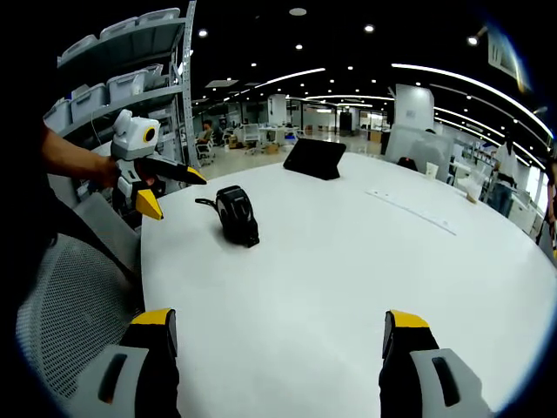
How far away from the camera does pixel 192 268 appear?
0.850ft

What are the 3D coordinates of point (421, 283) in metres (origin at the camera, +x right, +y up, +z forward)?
(0.213, -0.096, 0.208)

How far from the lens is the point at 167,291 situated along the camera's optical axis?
21.6 cm

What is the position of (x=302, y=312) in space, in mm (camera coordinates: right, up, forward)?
(24, -107, 196)

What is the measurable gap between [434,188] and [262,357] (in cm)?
81.2

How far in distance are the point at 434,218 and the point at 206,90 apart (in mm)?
6336

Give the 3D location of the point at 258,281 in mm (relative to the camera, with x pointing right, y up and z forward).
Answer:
(-30, -82, 238)

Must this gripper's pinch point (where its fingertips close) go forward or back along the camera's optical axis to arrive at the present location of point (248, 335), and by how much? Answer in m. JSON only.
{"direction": "forward", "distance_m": 0.045}

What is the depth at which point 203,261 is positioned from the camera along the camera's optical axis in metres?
0.27

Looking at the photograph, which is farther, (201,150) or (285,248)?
(201,150)

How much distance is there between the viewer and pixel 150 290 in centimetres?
21.4

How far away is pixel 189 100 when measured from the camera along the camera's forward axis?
2.599 ft

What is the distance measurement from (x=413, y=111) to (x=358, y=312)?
213.58 inches

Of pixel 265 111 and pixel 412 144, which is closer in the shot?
pixel 412 144

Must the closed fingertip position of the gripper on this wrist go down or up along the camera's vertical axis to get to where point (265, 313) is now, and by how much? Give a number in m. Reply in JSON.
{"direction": "down", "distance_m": 0.046}

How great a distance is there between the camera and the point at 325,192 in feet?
1.59

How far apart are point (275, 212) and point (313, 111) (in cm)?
568.0

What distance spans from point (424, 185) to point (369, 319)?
666 millimetres

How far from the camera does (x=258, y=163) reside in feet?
10.86

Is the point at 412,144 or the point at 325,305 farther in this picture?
the point at 412,144

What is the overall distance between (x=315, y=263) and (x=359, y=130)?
5777 millimetres

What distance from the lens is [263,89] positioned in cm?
475.5

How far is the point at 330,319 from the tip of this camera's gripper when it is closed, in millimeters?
94

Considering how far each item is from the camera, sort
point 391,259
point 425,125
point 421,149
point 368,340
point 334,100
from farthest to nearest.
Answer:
1. point 334,100
2. point 425,125
3. point 421,149
4. point 391,259
5. point 368,340

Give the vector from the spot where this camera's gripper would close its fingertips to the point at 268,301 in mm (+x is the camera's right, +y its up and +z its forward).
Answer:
(-20, -37, 84)

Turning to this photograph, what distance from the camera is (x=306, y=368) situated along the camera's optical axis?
0.445ft

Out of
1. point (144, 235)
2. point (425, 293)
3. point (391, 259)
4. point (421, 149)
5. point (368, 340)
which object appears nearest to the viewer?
point (368, 340)
